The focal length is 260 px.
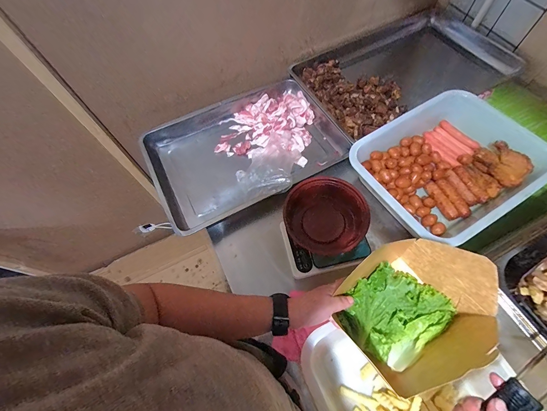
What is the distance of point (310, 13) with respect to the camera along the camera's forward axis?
2.444 ft

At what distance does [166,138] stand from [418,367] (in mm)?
749

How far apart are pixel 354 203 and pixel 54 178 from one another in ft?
3.096

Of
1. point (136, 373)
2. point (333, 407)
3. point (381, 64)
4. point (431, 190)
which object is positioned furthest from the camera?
point (381, 64)

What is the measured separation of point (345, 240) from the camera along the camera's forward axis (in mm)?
556

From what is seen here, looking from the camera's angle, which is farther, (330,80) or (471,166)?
(330,80)

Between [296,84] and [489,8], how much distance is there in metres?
0.615

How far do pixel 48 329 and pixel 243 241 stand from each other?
19.80 inches

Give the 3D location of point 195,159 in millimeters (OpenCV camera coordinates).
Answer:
(-218, -127, 730)

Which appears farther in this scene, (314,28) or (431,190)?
(314,28)

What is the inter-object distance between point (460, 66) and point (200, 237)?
1310 millimetres

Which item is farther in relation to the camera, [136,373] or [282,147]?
[282,147]

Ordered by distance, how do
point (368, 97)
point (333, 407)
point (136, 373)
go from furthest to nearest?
point (368, 97) > point (333, 407) > point (136, 373)

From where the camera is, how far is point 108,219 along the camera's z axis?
43.78 inches

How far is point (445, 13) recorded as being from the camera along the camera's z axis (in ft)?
2.827

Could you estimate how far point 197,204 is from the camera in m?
0.675

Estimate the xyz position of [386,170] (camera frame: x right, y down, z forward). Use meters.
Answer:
(0.263, -0.081, 0.612)

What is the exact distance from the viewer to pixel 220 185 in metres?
0.692

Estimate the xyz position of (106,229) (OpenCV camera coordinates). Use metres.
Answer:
(-0.727, 0.104, 1.144)

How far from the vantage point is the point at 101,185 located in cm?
96.7

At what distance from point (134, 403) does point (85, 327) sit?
2.56 inches

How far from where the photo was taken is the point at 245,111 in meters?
0.780

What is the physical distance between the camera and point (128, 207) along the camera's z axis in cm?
111.0
